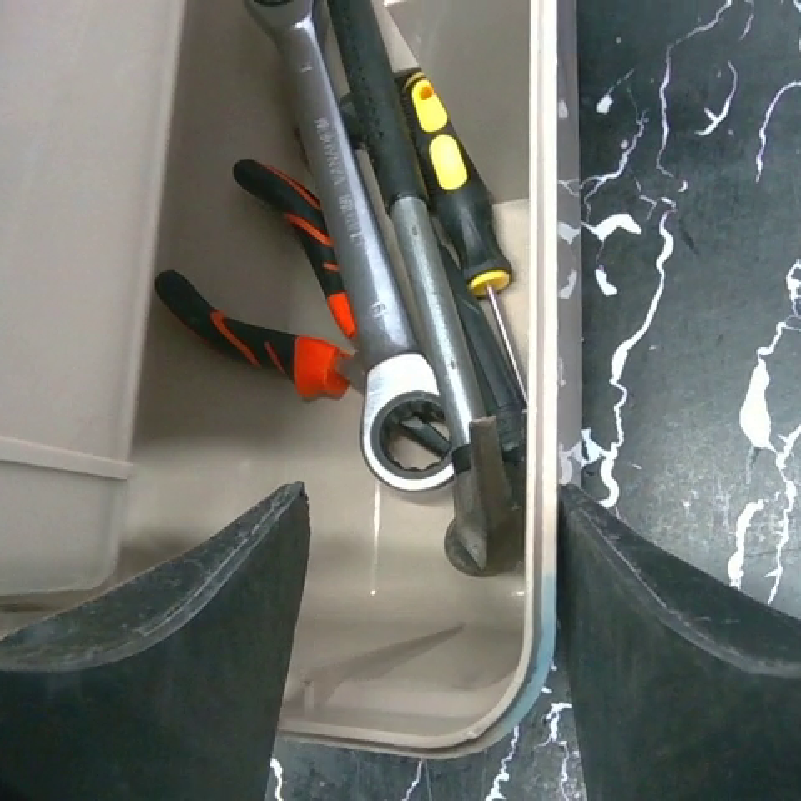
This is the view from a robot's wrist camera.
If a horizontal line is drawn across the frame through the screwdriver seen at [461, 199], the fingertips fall below it.
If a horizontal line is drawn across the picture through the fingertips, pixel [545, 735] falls below it.
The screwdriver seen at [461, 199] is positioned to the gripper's right.
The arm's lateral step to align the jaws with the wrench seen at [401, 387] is 0.3 in to the left.
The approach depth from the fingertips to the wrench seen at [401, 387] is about 2.6 in.
